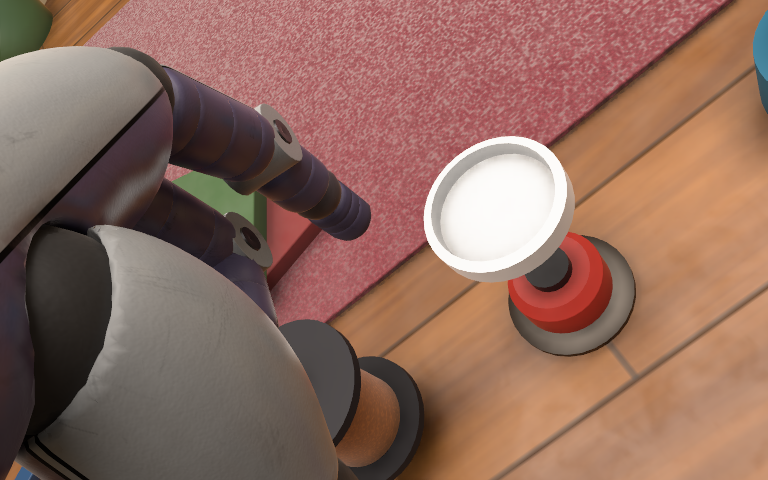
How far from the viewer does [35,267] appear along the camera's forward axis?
2.98 inches

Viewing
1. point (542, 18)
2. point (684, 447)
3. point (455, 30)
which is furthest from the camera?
point (455, 30)

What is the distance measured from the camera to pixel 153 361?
0.258ft

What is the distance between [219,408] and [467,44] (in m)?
0.649

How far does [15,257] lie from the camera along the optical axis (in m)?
0.072

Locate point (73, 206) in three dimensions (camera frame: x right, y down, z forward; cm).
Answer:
(-3.8, -0.4, 8.6)

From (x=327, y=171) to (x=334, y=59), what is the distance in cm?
61.7

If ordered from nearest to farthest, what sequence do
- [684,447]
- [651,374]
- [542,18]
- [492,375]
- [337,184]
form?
[337,184], [684,447], [651,374], [492,375], [542,18]

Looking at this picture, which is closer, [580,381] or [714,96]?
[580,381]

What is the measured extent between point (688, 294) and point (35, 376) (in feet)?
1.587

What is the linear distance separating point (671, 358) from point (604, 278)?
0.226 ft

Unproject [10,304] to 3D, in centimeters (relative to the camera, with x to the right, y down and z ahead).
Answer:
(-3.7, 0.6, 6.9)

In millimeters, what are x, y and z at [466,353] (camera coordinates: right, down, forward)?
(65, 90, 557)

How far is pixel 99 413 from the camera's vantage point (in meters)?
0.077

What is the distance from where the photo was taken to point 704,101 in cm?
54.4

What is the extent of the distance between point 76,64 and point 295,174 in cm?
8.1

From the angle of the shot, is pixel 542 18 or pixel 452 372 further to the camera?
pixel 542 18

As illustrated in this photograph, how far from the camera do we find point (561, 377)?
1.672 ft

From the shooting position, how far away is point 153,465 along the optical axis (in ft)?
0.265

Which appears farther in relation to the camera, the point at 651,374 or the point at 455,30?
the point at 455,30

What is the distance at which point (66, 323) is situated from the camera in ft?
0.246

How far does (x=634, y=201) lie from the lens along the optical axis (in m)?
0.538
